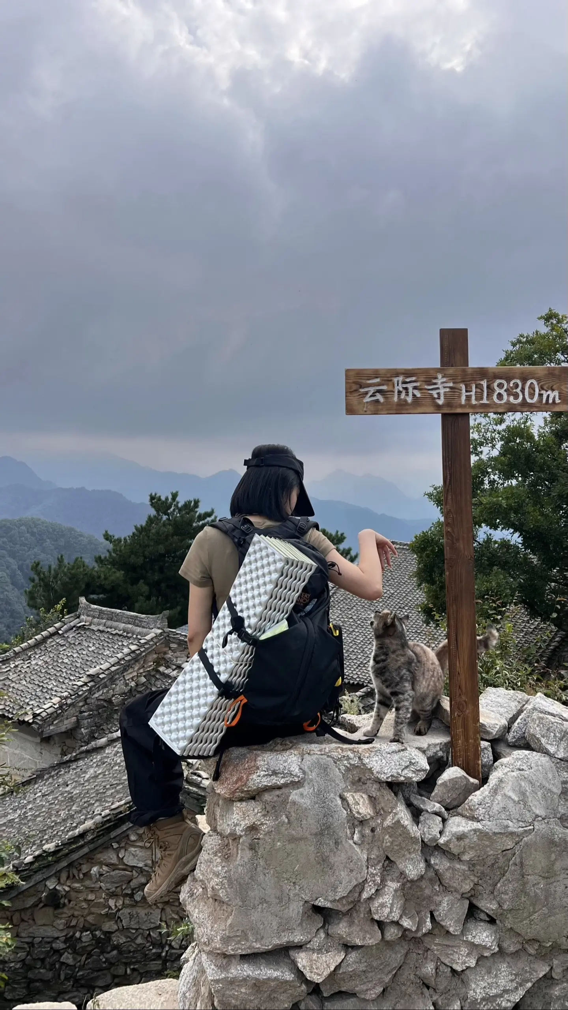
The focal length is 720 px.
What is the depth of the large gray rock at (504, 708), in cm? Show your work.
Edges: (486, 688), (521, 712)
True span ≈ 25.1 cm
Apparent span = √((521 − 486)² + (712 − 688)²) = 42 px
Distance = focal length × true span ÷ apparent span = 720 × 25.1 ÷ 42 = 430.3 cm
